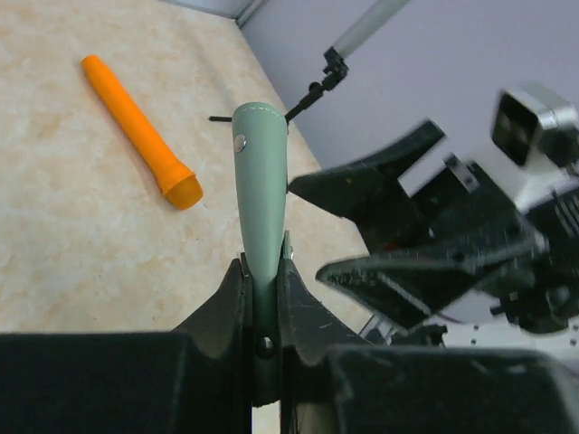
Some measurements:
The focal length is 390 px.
**Question:** What's the camera-distance offset of the surface at 221,106 beyond the surface at 417,382?
**Answer:** 65.8 cm

**Question:** I'd like the distance from the camera to the surface at 269,317.
**Answer:** 12.1 cm

**Question:** Taking the surface at 109,209 as the closer one, how much farther is the surface at 218,83?
**Answer:** 28.5 cm

**Question:** Let me know the depth of the surface at 14,51.
**Answer:** 43.6 cm

